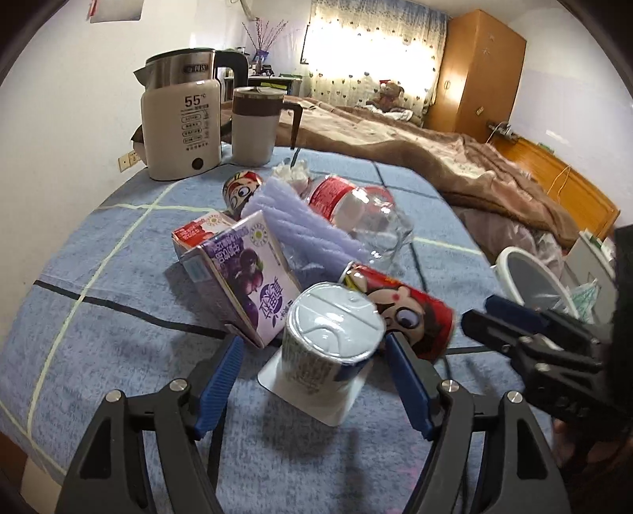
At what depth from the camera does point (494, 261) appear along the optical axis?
0.699 metres

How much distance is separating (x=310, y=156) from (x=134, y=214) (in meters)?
0.331

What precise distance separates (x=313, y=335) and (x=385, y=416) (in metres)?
0.087

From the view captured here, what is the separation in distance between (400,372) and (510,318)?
0.414ft

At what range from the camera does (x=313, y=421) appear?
0.128 meters

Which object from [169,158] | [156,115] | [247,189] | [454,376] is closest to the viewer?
[454,376]

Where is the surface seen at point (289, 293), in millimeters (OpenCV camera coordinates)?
(-16, 14, 159)

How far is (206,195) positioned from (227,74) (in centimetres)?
245.6

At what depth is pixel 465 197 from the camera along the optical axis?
59.4cm

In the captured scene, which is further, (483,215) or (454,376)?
(483,215)

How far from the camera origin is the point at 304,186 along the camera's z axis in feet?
0.795

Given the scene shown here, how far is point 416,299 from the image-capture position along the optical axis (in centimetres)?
14.9

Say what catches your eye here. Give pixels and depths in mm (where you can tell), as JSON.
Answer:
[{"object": "purple juice carton", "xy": [245, 277], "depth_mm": 135}, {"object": "crushed clear bottle", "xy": [356, 214]}, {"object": "red cartoon can", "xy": [412, 312], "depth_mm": 143}, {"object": "lavender foam sleeve", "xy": [301, 222], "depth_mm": 184}, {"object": "upside-down yogurt cup", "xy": [330, 336], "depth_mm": 107}]

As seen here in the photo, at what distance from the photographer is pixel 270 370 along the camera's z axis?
0.148 meters

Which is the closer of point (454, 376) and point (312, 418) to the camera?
point (312, 418)

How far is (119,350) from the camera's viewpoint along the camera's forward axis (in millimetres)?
132

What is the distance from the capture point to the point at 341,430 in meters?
0.126

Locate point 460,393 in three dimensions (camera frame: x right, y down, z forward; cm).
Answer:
(5.3, 4.3, 6.7)
